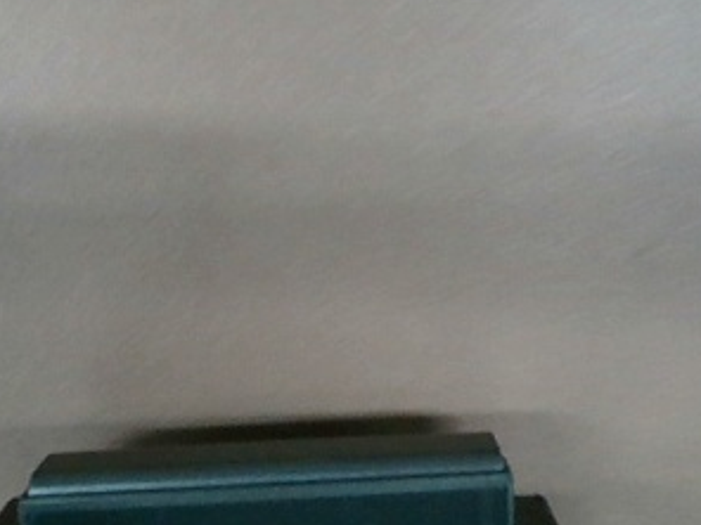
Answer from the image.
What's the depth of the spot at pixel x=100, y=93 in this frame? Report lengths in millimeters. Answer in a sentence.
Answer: The camera is 150mm from the spot at pixel x=100, y=93.
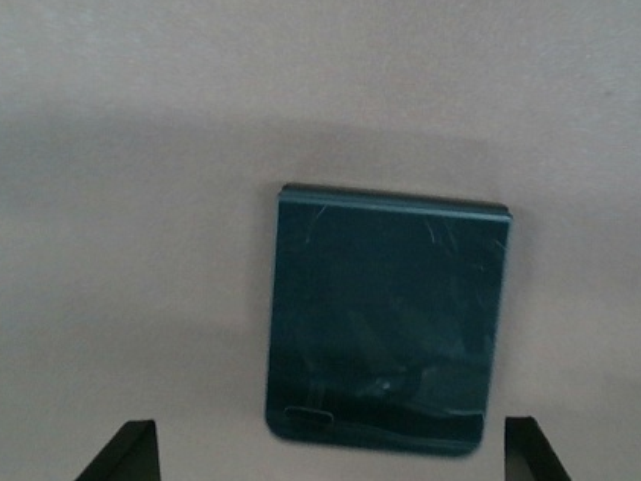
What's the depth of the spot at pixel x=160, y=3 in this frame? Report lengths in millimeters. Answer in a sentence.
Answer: The camera is 186mm from the spot at pixel x=160, y=3.
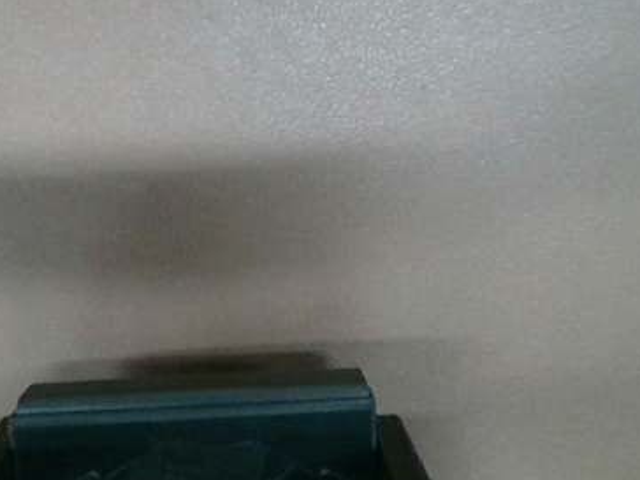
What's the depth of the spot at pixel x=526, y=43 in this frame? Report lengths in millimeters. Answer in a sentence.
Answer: The camera is 155mm from the spot at pixel x=526, y=43.
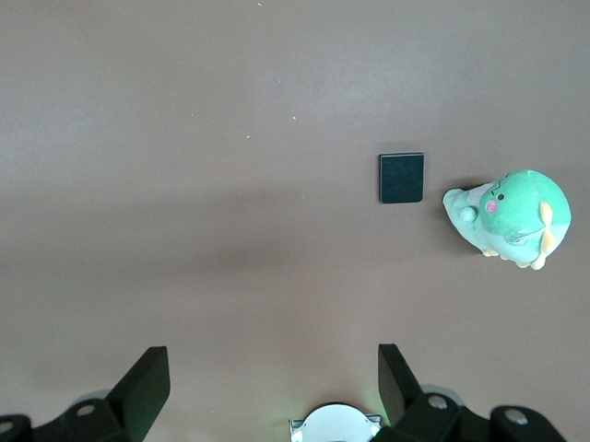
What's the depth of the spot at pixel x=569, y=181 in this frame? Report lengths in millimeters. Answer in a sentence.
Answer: The camera is 598mm from the spot at pixel x=569, y=181.
